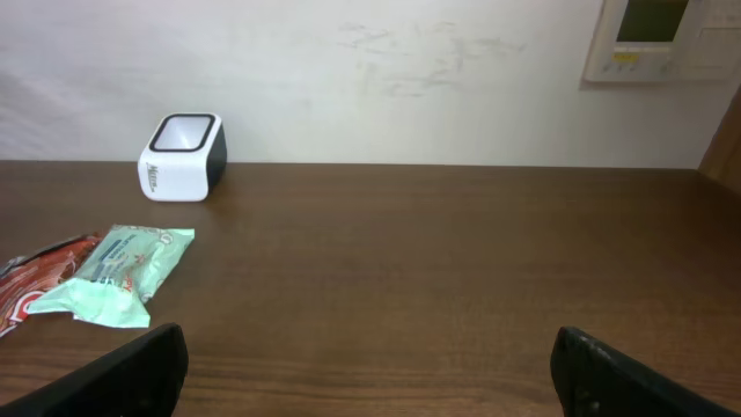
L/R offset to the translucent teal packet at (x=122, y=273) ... 0.21 metres left
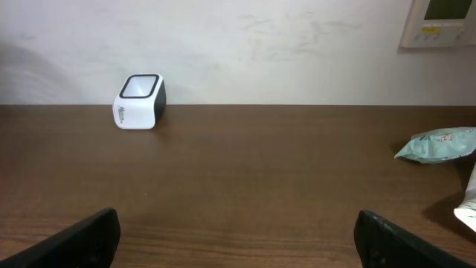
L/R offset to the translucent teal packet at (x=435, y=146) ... 0.31 metres right
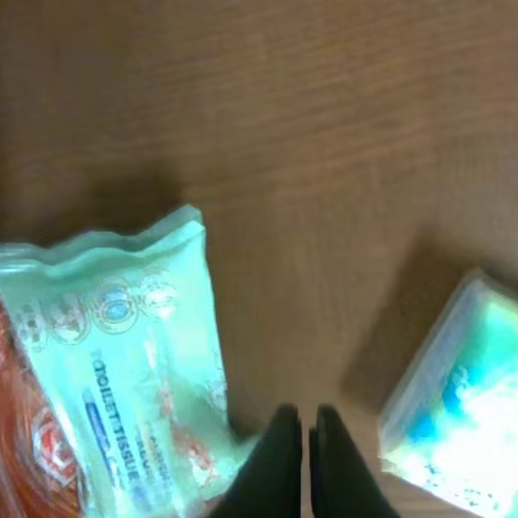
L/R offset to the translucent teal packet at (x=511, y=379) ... 0.07 metres right
